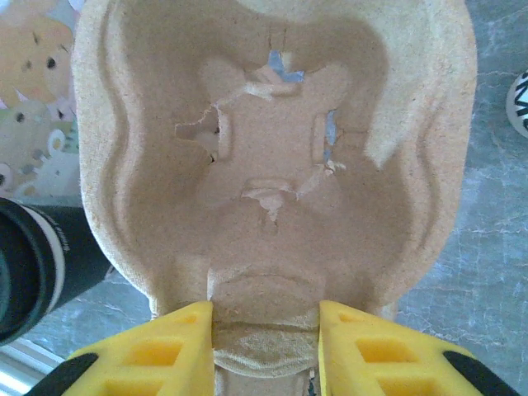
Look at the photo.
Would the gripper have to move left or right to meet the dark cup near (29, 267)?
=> Pretty sure it's left.
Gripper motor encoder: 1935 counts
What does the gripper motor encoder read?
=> The gripper motor encoder reads 1935 counts.
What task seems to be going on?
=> Gripping a cardboard drink carrier
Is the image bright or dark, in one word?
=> Bright
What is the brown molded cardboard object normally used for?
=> It is normally used for carrying drink cups.
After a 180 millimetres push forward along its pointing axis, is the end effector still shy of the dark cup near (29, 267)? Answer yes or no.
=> No.
